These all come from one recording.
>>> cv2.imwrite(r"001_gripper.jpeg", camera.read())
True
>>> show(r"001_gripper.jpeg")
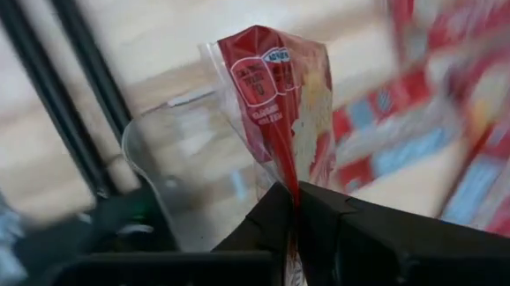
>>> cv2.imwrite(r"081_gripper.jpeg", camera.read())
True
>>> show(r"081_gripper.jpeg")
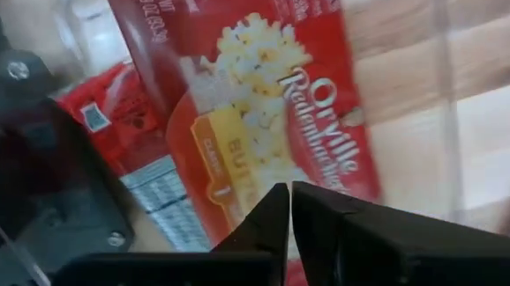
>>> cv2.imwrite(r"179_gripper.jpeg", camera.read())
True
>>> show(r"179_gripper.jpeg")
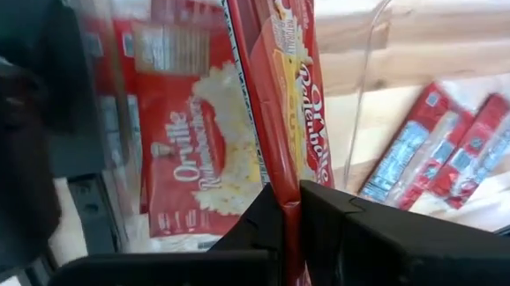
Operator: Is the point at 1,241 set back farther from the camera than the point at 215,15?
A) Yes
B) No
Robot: B)
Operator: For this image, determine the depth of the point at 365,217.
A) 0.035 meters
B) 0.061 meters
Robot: B)
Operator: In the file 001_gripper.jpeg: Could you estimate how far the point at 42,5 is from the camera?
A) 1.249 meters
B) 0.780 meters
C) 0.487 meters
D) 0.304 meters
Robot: D)
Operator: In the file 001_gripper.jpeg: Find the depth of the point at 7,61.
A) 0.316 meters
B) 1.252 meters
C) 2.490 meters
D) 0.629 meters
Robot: A)
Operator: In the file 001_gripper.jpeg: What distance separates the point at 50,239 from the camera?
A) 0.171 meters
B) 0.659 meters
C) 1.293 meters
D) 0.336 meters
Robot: D)
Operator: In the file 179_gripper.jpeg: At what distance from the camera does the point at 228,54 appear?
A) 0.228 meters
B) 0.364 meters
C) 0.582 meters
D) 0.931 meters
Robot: A)
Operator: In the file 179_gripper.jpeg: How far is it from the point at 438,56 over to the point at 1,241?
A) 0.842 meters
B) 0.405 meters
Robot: B)
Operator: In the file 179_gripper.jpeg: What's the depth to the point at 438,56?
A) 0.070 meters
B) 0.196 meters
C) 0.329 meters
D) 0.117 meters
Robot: C)
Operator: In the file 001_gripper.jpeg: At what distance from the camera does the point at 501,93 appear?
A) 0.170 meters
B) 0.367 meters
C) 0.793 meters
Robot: B)
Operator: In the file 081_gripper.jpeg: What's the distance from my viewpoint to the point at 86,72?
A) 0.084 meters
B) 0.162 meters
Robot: B)
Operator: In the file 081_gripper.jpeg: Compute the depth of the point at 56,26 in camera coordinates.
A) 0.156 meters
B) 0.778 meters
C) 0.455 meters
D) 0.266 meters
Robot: A)
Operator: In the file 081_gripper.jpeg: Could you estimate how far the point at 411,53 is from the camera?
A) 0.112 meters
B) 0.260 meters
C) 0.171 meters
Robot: C)
